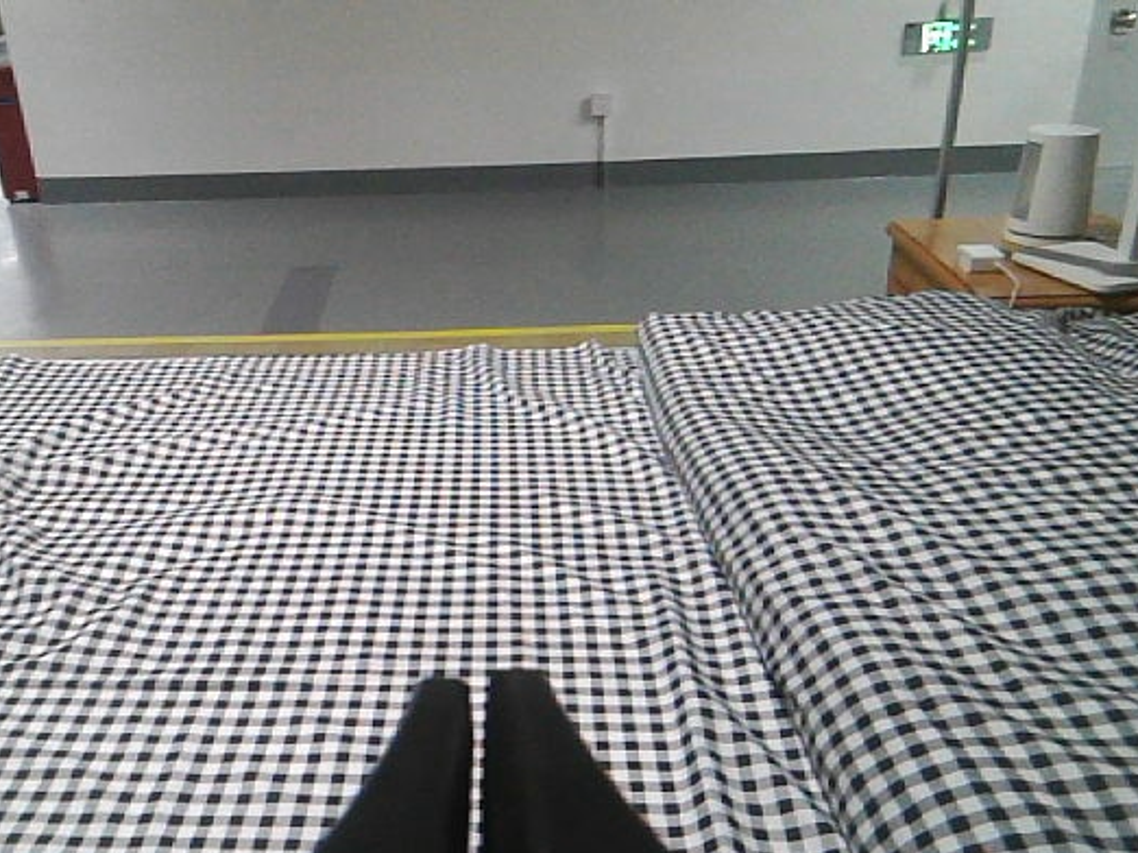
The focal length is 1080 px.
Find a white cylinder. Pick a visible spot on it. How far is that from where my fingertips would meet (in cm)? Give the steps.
Where the fingertips would meet: pixel (486, 748), depth ≈ 12.0 cm
White cylinder: pixel (1054, 175), depth ≈ 186.7 cm
Forward = object depth − fingertip depth = 186.7 − 12.0 = 174.7 cm
Right of the fingertips ≈ 97.3 cm
Down from the fingertips ≈ -55.0 cm
Distance = √(forward² + right² + down²) = √(174.7² + 97.3² + (-55.0)²) = 207.4 cm
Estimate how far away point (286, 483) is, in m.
1.182
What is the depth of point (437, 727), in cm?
10.7
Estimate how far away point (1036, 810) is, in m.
0.603
